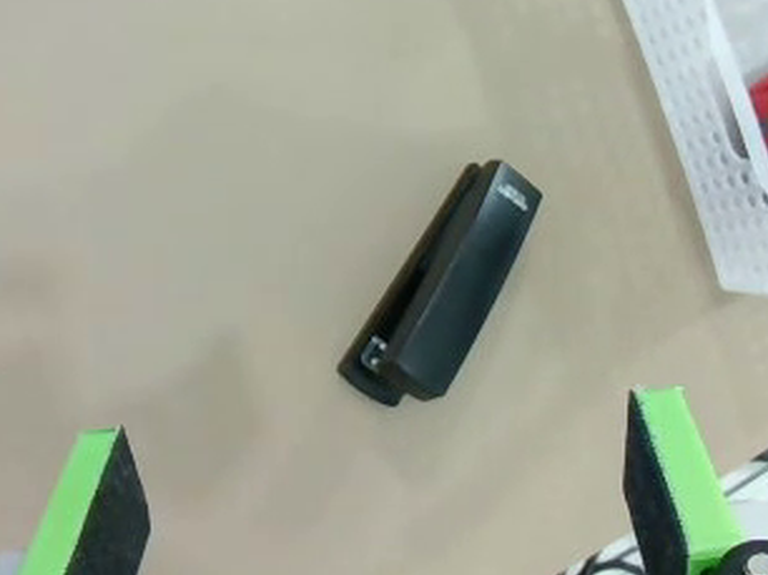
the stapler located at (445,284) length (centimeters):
12.0
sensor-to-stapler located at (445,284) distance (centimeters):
37.7
